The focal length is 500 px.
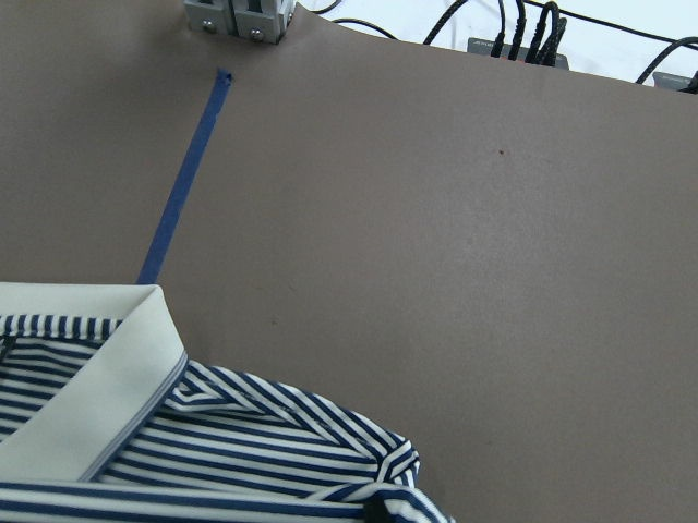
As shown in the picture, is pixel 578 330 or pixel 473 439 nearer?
pixel 473 439

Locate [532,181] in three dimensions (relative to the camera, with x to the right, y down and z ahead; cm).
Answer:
(11.4, -4.9, 31.6)

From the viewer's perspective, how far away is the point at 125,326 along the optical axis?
25.3cm

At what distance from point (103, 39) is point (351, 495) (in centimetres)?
32.9

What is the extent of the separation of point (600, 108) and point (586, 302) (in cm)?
14.4

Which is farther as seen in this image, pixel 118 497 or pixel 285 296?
pixel 285 296

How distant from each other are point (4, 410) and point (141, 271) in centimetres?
9.1

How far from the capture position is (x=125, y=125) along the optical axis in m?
0.316

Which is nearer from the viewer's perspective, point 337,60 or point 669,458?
point 669,458

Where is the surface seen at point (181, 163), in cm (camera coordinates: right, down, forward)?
(-10.3, -5.9, 30.7)

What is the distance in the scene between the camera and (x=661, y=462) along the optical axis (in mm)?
254

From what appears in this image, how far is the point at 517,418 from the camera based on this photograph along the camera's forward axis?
0.258 meters

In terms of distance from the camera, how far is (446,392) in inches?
10.31

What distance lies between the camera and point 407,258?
0.290 metres

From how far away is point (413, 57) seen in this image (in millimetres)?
350

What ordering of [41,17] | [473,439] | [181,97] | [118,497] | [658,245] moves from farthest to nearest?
[41,17], [181,97], [658,245], [473,439], [118,497]

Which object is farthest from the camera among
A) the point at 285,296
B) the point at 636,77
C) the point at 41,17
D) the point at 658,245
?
the point at 636,77

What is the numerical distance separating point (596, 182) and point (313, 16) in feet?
0.730

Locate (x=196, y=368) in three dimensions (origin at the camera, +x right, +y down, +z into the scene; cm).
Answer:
(-7.8, 5.5, 25.5)

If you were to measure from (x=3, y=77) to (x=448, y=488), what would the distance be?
366mm

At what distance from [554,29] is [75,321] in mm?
383

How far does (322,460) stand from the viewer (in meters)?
0.241

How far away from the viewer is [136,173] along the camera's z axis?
303 mm
